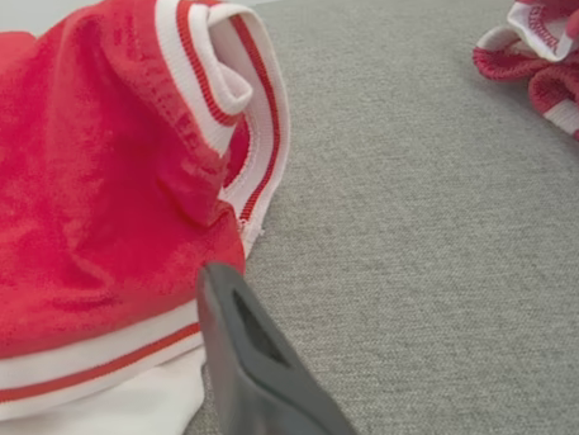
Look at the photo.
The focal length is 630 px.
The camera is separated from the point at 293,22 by 39.5 cm.
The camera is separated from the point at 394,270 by 21.8 cm.
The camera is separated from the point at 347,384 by 18.2 cm.
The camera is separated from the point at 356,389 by 18.2 cm.
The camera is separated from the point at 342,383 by 18.3 cm.
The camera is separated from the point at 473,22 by 39.3 cm.
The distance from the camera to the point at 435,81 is 32.1 cm.
